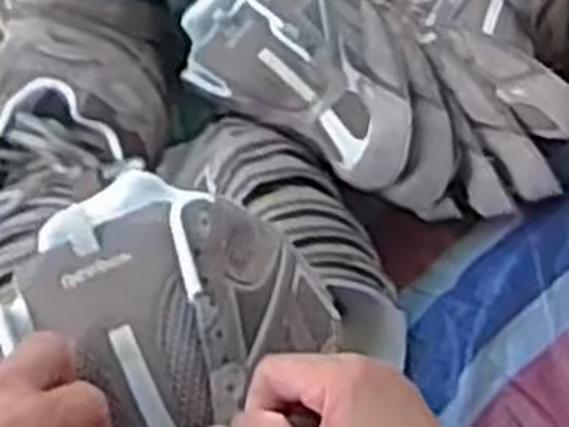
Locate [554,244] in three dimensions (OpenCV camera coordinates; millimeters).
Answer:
(248, 28, 1052)

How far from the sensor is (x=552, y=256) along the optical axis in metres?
1.047

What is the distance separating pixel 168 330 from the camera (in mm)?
531

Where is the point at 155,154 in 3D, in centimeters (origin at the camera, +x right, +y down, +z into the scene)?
(-10.9, -5.0, 104.2)

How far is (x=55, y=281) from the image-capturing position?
21.63 inches

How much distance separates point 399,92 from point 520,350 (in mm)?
251

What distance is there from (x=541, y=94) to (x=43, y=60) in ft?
1.367

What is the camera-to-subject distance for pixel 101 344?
1.753ft

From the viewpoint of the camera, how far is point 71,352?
53.4 centimetres

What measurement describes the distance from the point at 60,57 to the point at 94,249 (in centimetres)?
48.7

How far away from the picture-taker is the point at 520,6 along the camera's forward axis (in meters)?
1.023

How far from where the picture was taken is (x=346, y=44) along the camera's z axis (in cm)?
102.0

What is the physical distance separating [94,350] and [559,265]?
61.3cm

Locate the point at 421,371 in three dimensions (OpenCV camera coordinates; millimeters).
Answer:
(122, 140, 1025)

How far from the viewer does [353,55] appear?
101.6cm

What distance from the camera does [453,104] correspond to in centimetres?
101.8
